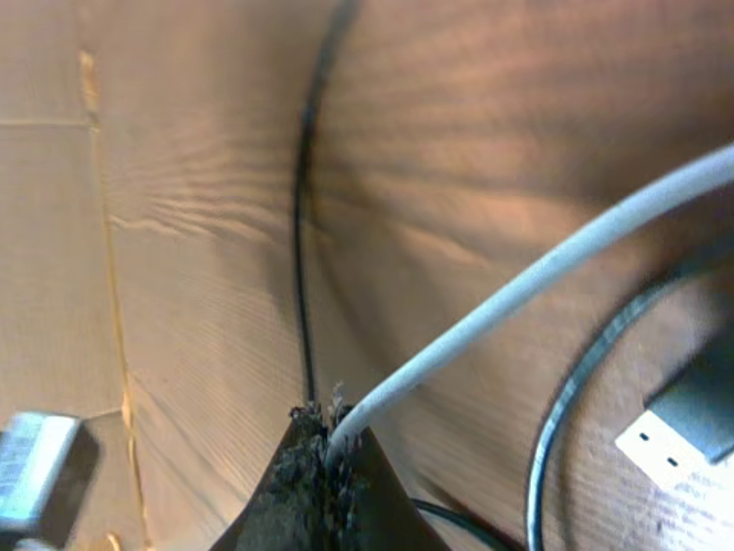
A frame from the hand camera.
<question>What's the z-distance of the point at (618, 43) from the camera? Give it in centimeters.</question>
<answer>11.7 cm</answer>
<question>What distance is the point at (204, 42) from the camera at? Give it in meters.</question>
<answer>0.300 m</answer>
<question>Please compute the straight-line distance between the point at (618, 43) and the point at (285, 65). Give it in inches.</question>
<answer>6.0 in</answer>
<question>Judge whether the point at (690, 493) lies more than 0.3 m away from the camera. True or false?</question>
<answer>false</answer>
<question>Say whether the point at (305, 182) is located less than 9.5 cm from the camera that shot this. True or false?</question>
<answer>false</answer>
